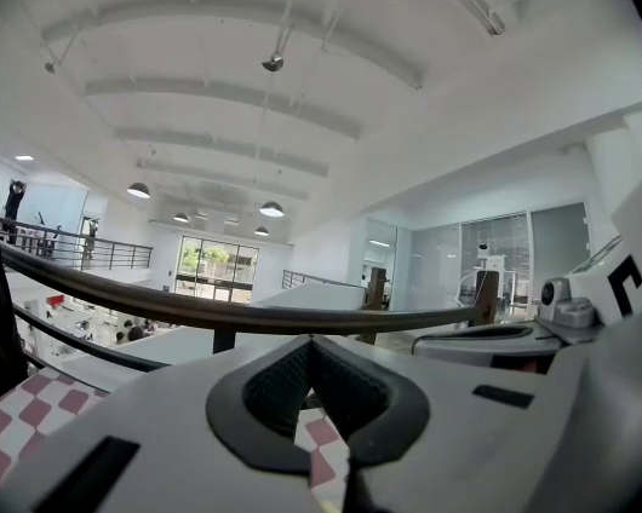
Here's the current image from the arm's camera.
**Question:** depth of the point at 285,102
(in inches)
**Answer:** 93.3 inches

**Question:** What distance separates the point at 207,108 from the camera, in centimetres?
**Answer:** 235.0 centimetres

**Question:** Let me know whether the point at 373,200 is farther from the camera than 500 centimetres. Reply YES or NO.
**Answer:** NO

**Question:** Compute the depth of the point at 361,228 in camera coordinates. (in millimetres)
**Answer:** 3506 millimetres

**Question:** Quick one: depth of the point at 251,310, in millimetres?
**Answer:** 468 millimetres

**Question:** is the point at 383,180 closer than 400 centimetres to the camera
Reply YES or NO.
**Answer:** YES

